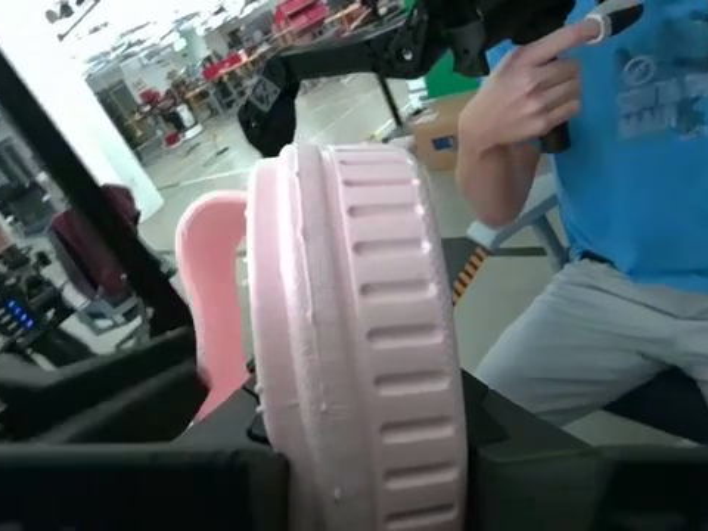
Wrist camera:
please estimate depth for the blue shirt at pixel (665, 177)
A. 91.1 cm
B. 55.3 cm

B. 55.3 cm

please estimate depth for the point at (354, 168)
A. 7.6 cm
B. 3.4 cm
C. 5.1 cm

A. 7.6 cm

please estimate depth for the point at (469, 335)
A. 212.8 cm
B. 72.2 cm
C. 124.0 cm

A. 212.8 cm

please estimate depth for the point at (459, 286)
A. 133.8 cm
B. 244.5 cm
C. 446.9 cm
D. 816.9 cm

B. 244.5 cm

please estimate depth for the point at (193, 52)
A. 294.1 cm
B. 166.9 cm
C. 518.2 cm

C. 518.2 cm

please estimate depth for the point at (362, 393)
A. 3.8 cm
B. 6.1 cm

B. 6.1 cm

